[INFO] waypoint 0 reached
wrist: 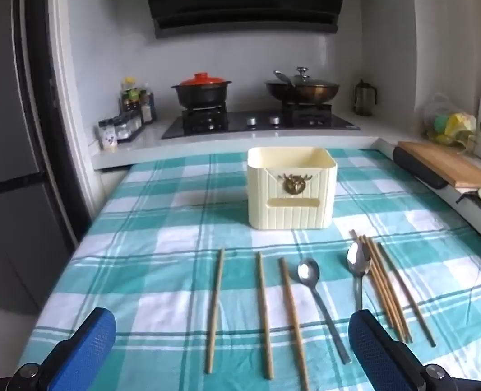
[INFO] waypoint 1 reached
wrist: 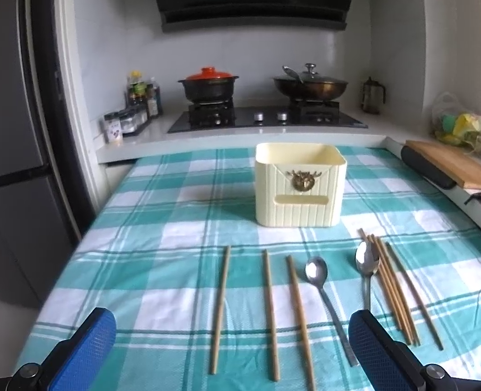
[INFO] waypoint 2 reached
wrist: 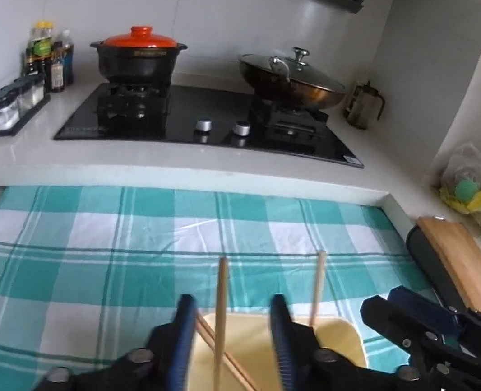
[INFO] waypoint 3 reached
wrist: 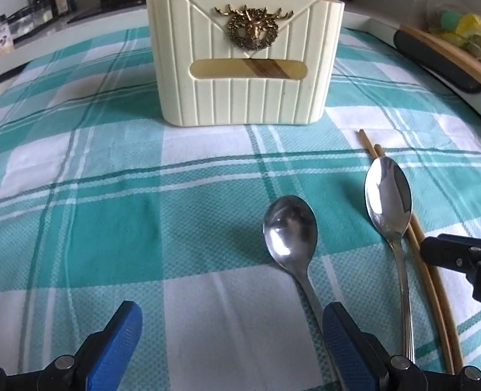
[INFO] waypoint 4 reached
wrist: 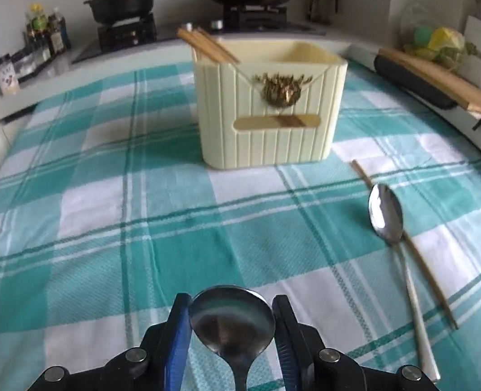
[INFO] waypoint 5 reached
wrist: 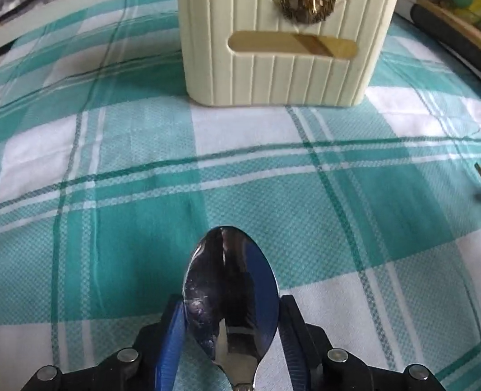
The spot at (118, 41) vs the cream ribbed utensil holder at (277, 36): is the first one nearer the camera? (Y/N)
N
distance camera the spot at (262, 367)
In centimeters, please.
11.3 cm
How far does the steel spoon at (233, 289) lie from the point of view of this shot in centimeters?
10.4 cm
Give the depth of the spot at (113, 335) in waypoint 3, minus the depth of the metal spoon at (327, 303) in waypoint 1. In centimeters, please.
-26.4 cm
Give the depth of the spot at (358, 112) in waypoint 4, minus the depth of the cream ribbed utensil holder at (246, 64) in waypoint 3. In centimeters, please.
23.9 cm
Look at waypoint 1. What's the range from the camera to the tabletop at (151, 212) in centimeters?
58.9 cm
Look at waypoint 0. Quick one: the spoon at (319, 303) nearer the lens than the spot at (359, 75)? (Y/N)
Y
